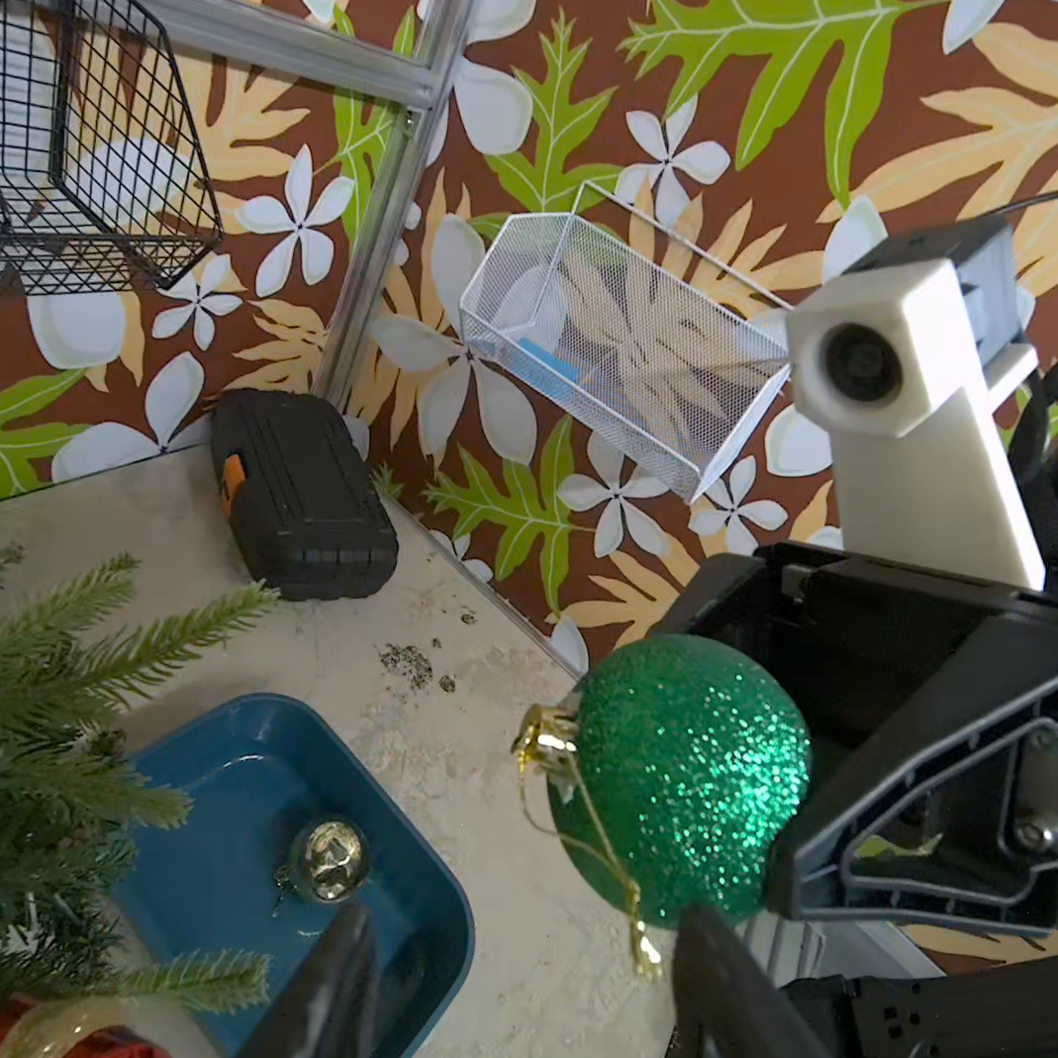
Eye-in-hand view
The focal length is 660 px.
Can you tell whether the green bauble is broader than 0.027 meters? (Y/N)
Y.
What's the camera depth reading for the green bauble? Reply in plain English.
It's about 0.126 meters away.
